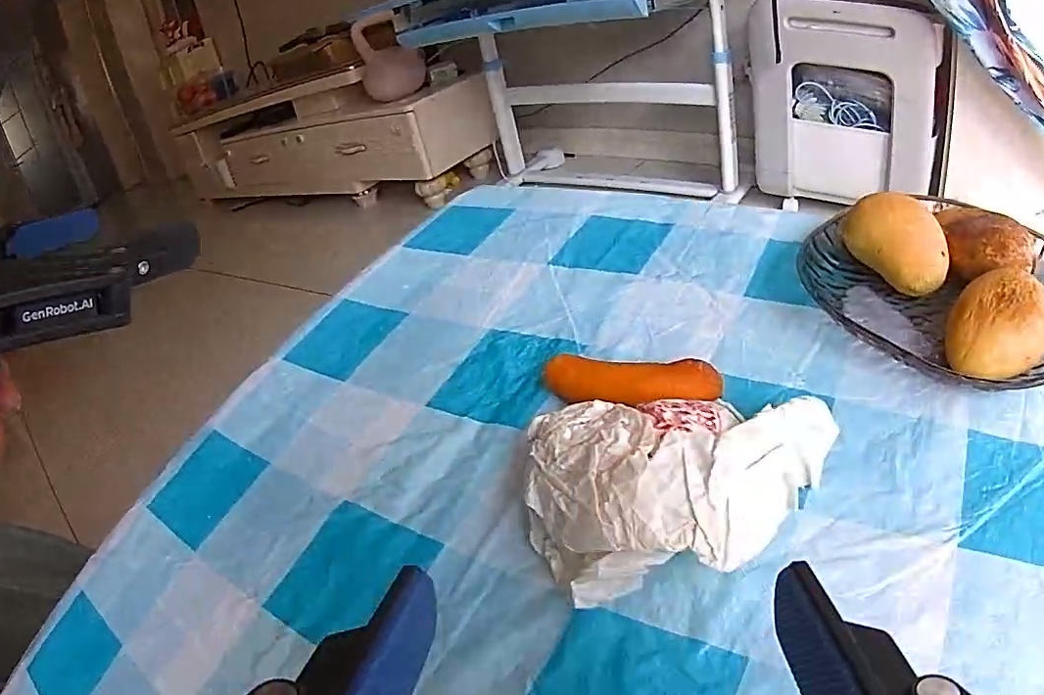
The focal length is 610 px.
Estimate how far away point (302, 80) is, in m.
1.405
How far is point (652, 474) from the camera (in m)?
0.172
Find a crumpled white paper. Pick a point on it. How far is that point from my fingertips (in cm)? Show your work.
Where the fingertips would meet: pixel (611, 591), depth ≈ 12.9 cm
Crumpled white paper: pixel (665, 488), depth ≈ 17.1 cm
Forward = object depth − fingertip depth = 17.1 − 12.9 = 4.2 cm
Right of the fingertips ≈ 1.6 cm
Down from the fingertips ≈ -1.8 cm
Total distance = √(forward² + right² + down²) = √(4.2² + 1.6² + (-1.8)²) = 4.8 cm
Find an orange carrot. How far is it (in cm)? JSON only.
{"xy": [633, 378], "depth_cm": 23.1}
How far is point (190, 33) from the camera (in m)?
1.860
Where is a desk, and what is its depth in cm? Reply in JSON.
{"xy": [332, 395], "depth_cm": 27.6}
